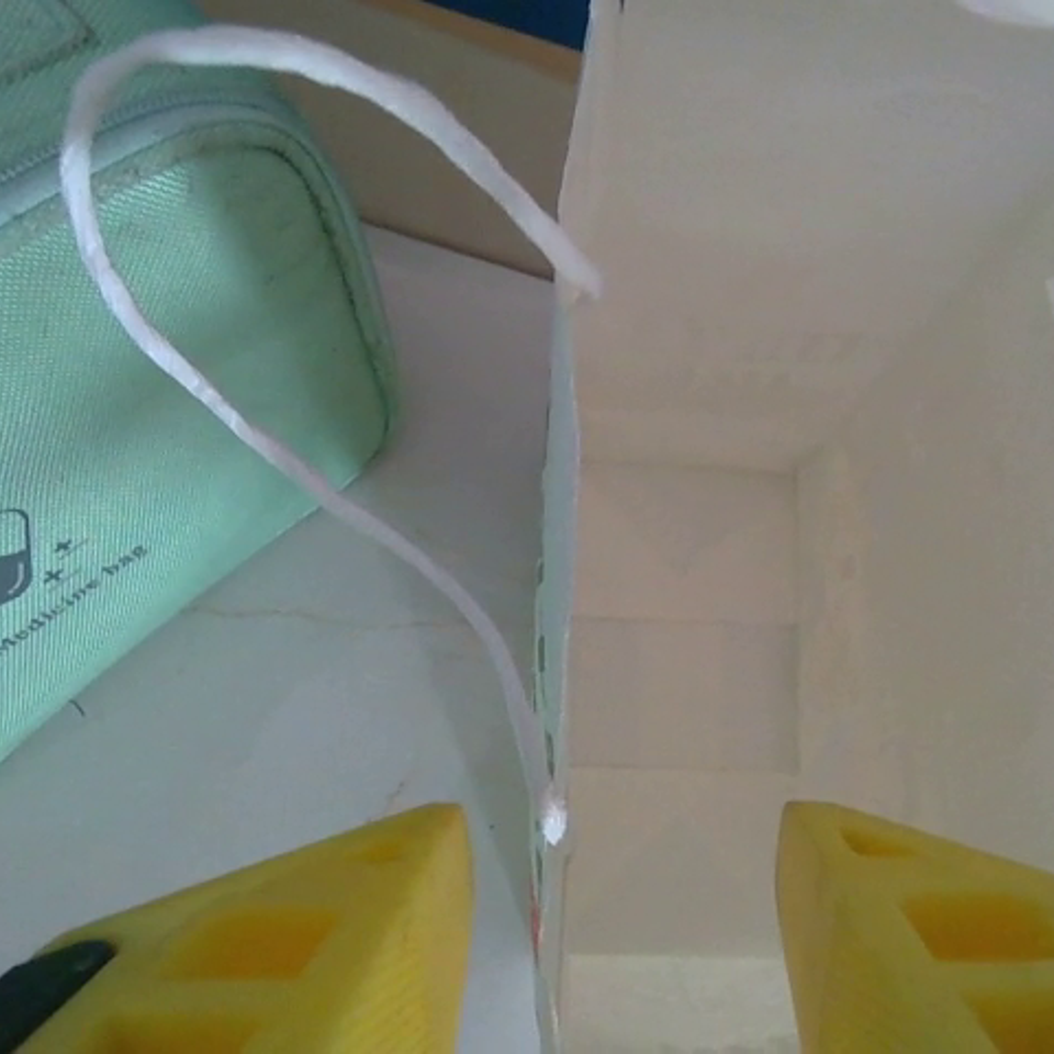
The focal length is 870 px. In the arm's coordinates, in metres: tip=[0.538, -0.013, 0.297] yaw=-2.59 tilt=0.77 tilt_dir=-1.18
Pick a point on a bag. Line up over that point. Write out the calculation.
Bag: pixel (84, 495)
Where the gripper would land: (520, 818)
Offset right in the image ≈ -0.127 m
Offset up in the image ≈ 0.088 m
Image right, in the arm's axes = (cos(yaw), sin(yaw)) = (cos(-2.59), sin(-2.59)) = (-0.852, -0.524)
Image up, in the arm's axes = (-sin(yaw), cos(yaw)) = (0.524, -0.852)
Move = offset right * image right + offset up * image up = -0.127 * (-0.852, -0.524) + 0.088 * (0.524, -0.852) = (0.154, -0.008) m
New position = tip + move = (0.538, -0.013) + (0.154, -0.008) = (0.692, -0.021) m
Length of the move = sqrt(0.154^2 + (-0.008)^2) = 0.154 m
Lined up before the move (within 0.02 m)? 0.154 >= 0.02, so no
